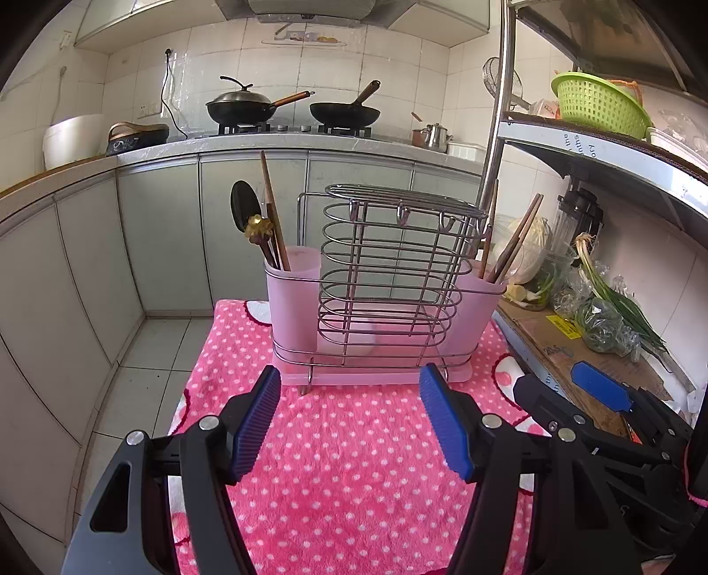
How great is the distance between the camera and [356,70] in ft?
3.570

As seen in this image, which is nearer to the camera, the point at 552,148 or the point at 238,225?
the point at 238,225

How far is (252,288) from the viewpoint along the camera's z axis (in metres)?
1.088

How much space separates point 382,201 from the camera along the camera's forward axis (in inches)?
8.40

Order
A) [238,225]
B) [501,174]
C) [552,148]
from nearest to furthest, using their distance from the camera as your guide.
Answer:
[238,225], [552,148], [501,174]

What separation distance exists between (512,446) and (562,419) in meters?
0.058

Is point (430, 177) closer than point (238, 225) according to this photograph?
No

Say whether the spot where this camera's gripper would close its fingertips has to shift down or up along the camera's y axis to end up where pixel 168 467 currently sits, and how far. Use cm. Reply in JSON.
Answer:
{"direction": "down", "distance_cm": 1.9}

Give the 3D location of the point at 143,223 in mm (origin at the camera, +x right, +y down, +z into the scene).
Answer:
(-821, -302, 813)

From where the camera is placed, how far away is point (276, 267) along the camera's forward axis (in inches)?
10.53

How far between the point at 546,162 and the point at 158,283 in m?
1.451

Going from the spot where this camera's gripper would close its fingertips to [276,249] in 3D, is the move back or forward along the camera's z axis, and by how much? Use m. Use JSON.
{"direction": "forward", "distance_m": 0.148}

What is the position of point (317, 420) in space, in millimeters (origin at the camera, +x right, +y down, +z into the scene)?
(-41, 142, 298)

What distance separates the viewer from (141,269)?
2.990 feet

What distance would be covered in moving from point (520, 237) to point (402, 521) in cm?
33.7

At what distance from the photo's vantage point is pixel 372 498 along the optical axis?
0.223 m

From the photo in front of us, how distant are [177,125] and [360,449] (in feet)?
5.391

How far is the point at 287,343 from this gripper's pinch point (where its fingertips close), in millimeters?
192

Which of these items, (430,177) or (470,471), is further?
(430,177)

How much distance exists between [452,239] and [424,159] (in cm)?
38.6

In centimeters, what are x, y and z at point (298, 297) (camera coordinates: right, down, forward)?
(-5.4, -0.3, 27.0)

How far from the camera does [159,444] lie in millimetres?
67

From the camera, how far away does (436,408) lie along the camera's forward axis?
0.102 m

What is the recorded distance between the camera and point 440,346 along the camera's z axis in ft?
1.120

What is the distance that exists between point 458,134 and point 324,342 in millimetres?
1387

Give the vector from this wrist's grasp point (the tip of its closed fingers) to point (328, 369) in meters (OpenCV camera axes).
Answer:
(-0.028, 0.049, 0.191)

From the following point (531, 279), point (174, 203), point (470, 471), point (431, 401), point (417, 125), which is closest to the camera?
point (470, 471)
